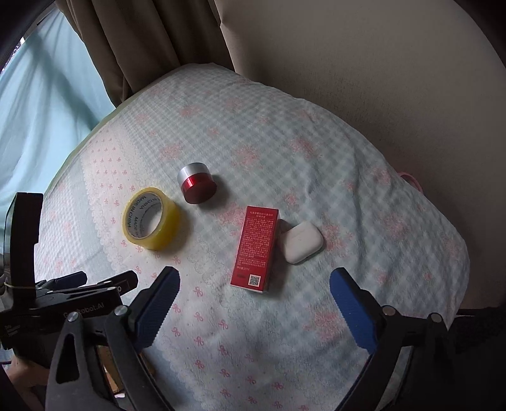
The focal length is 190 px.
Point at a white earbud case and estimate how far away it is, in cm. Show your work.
Position in the image: (300, 242)
Edges: (282, 253), (319, 231)
Apparent size = √((319 − 282)² + (253 − 231)²) = 43 px
Real size ≈ 5.8 cm
Distance = focal length × real size / apparent size = 190 × 5.8 / 43 = 25.6 cm
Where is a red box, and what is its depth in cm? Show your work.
Position in the image: (257, 248)
Edges: (247, 289), (265, 207)
Apparent size = √((265 − 247)² + (289 − 207)²) = 84 px
Real size ≈ 10.4 cm
Distance = focal length × real size / apparent size = 190 × 10.4 / 84 = 23.5 cm
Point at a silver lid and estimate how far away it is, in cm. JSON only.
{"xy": [193, 171], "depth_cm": 27.4}
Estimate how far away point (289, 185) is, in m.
0.29
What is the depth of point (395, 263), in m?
0.23
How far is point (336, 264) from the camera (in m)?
0.24
